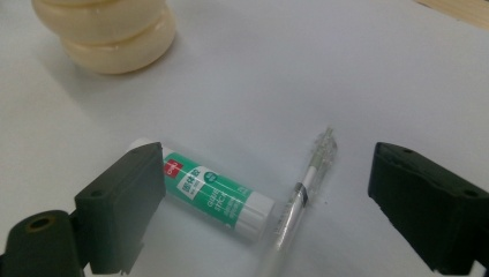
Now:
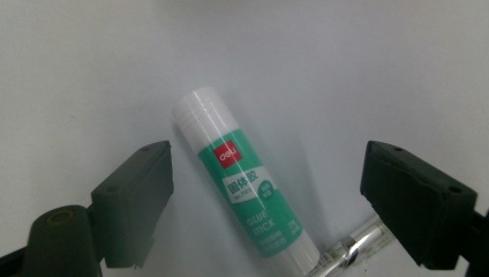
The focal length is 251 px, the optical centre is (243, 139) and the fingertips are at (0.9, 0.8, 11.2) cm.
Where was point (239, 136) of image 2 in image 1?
[175, 156]
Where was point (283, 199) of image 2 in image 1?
[227, 178]
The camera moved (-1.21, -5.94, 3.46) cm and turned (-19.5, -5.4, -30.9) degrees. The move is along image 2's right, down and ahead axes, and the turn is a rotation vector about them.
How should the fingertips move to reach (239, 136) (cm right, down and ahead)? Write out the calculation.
Match in image 1: (175, 156)
Lens distortion: small
With the camera's turn undone = (175, 156) rotated by (19.5, 5.4, 30.9) degrees = (220, 40)
Disparity in y = 40 - 136 = -96 px
Pixels from centre = 40 - 139 = -99 px
Depth = (focal length * move down - pixels from centre * move ahead) / disparity = (251 * (-5.94) - (-99) * 3.46) / (-96) = (-1490.94 - (-342.54)) / (-96) = -1148.4 / (-96) = 12.0 cm
Right of the camera = (x - centre x) * depth / focal length = (239 - 243) * 12.0 / 251 = -0.2 cm
Down from the camera = (y - centre y) * depth / focal length = (136 - 139) * 12.0 / 251 = -0.1 cm
From the fingertips = (right, down, depth) - fingertips = (-0.2, -0.1, 12.0) - (0.9, 0.8, 11.2) = (-1.1, -0.9, 0.8) cm
Is that point where the fingertips would close? maybe
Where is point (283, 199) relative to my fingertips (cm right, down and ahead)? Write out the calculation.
Match in image 1: (227, 178)
Lens distortion: small
With the camera's turn undone = (227, 178) rotated by (19.5, 5.4, 30.9) degrees = (255, 88)
Disparity in y = 88 - 199 = -111 px
Pixels from centre = 88 - 139 = -51 px
Depth = (focal length * move down - pixels from centre * move ahead) / disparity = (251 * (-5.94) - (-51) * 3.46) / (-111) = (-1490.94 - (-176.46)) / (-111) = -1314.48 / (-111) = 11.8 cm
Right of the camera = (x - centre x) * depth / focal length = (283 - 243) * 11.8 / 251 = 1.9 cm
Down from the camera = (y - centre y) * depth / focal length = (199 - 139) * 11.8 / 251 = 2.8 cm
From the fingertips = (right, down, depth) - fingertips = (1.9, 2.8, 11.8) - (0.9, 0.8, 11.2) = (1.0, 2.0, 0.6) cm
Is that point where the fingertips would close? no
